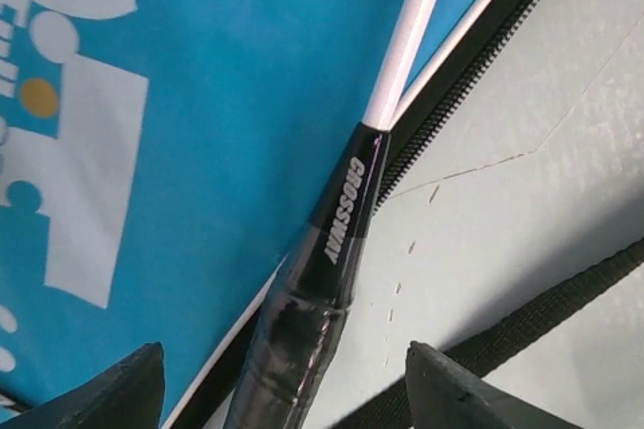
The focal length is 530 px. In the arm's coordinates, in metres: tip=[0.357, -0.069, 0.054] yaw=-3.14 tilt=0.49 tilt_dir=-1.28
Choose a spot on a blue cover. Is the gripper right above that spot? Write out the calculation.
Blue cover: at (101, 146)
Going straight down, the gripper lands at: (288, 345)
Error right in the picture ≈ -0.062 m
Error up in the picture ≈ 0.053 m
Picture right, in the arm's axes = (cos(yaw), sin(yaw)) = (cos(-3.14), sin(-3.14)) = (-1.000, -0.002)
Picture up, in the arm's axes = (-sin(yaw), cos(yaw)) = (0.002, -1.000)
Move = error right × picture right + error up × picture up = -0.062 × (-1.000, -0.002) + 0.053 × (0.002, -1.000) = (0.062, -0.053) m
Target = tip + move = (0.357, -0.069) + (0.062, -0.053) = (0.419, -0.122) m
Distance to move = √(0.062² + (-0.053)²) = 0.082 m
Lined up (within 0.02 m)? 0.082 ≥ 0.02, so no
